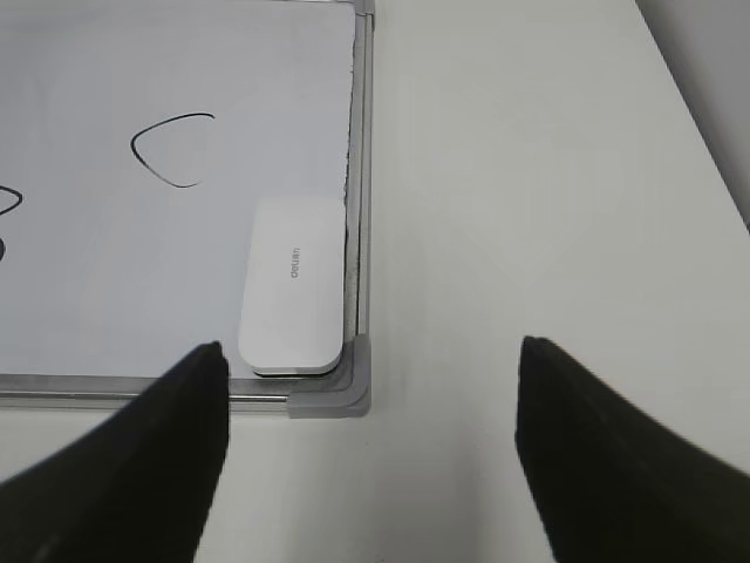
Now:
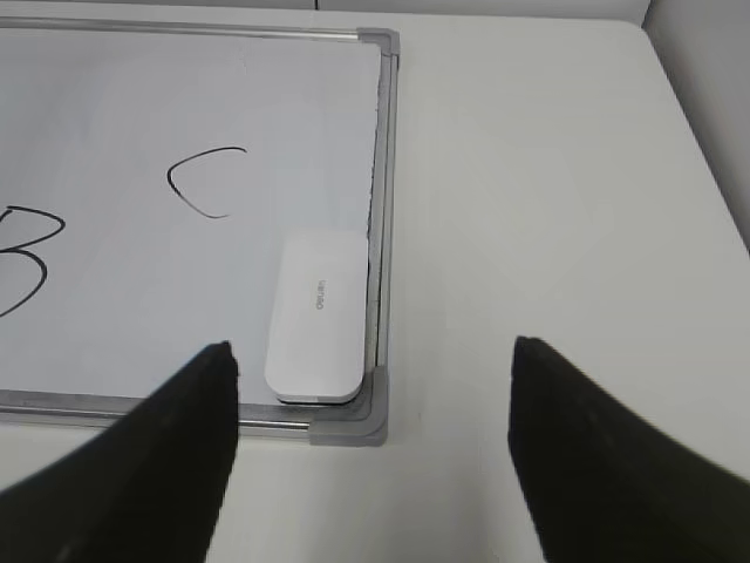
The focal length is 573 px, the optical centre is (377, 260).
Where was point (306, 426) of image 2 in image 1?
[284, 398]
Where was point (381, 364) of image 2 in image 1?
[362, 332]
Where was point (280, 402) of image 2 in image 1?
[256, 376]
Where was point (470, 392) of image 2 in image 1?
[455, 358]
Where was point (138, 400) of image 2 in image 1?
[105, 379]
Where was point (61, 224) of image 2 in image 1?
[19, 198]
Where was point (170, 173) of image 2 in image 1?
[134, 142]
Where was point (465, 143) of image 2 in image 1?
[445, 104]
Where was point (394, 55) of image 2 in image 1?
[369, 15]
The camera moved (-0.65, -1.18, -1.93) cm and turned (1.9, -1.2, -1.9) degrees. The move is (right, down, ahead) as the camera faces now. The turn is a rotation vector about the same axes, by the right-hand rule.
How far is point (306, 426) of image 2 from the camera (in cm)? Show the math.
Match in image 1: (284, 398)
Lens distortion: small
With the camera's turn undone = (284, 398) rotated by (-1.9, 1.2, 1.9) degrees = (291, 415)
Disparity in x = 291 - 306 = -15 px
Pixels from centre = 291 - 377 = -86 px
Depth = (focal length * move right - pixels from centre * move ahead) / disparity = (573 * (-0.65) - (-86) * (-1.93)) / (-15) = (-372.45 - 165.98) / (-15) = -538.43 / (-15) = 35.9 cm
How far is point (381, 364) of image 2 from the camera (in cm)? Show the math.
Match in image 1: (362, 332)
Lens distortion: small
With the camera's turn undone = (362, 332) rotated by (-1.9, 1.2, 1.9) degrees = (371, 351)
Disparity in y = 351 - 364 = -13 px
Pixels from centre = 351 - 260 = 91 px
Depth = (focal length * move down - pixels from centre * move ahead) / disparity = (573 * (-1.18) - 91 * (-1.93)) / (-13) = (-676.14 - (-175.63)) / (-13) = -500.51 / (-13) = 38.5 cm
